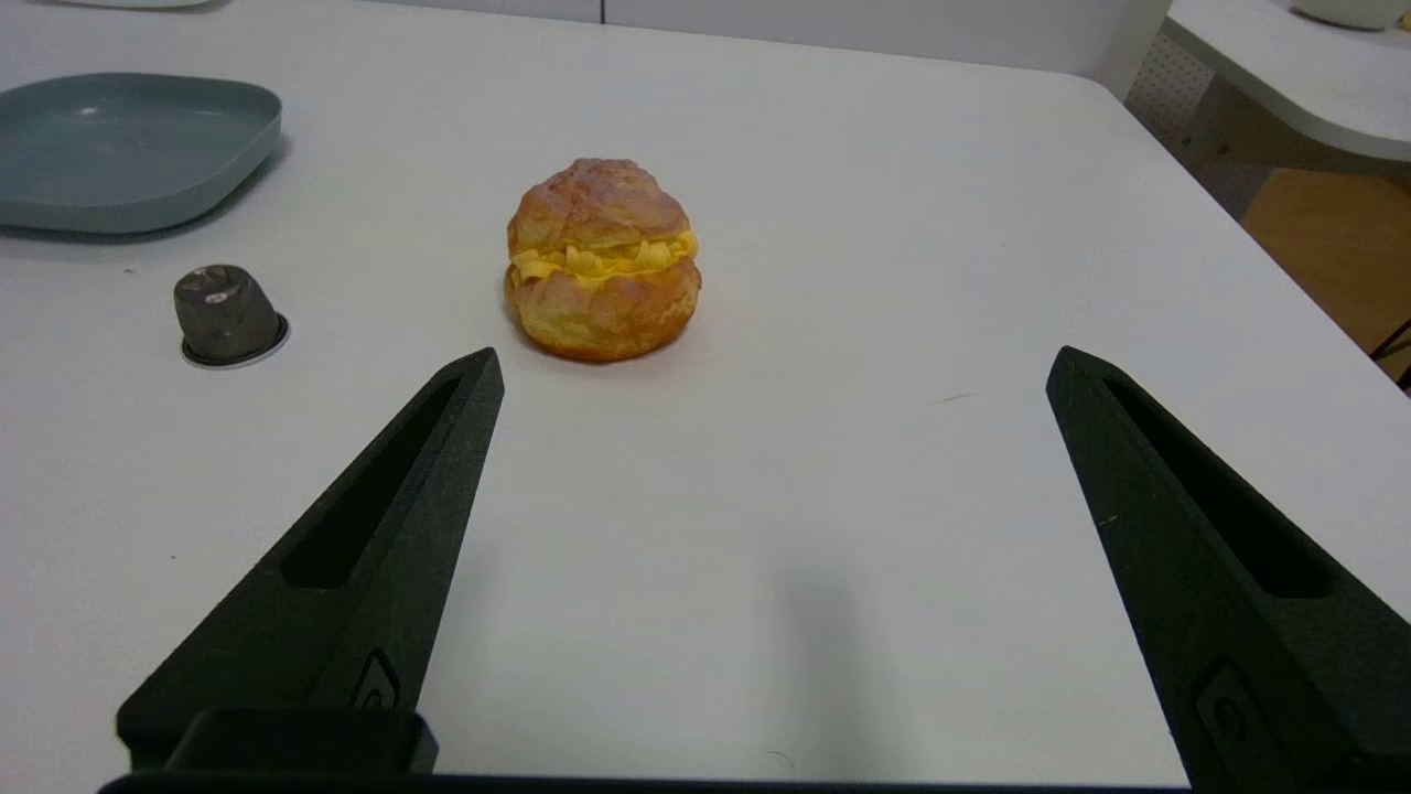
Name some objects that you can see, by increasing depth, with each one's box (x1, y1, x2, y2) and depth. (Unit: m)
1. gray coffee capsule: [173, 264, 288, 366], 0.250 m
2. gray plastic tray: [0, 73, 282, 233], 0.355 m

